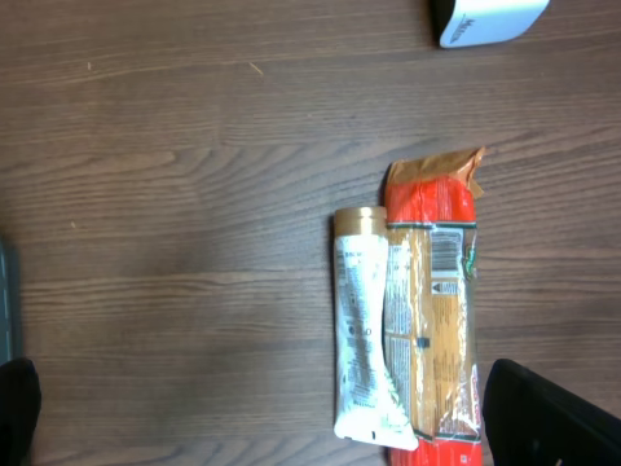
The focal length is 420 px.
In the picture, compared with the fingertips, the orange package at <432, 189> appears higher.
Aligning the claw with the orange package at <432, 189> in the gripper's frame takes 16 centimeters right and 5 centimeters down.
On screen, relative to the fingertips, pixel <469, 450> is lower.
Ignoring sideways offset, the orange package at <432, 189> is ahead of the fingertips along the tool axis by 28 centimeters.
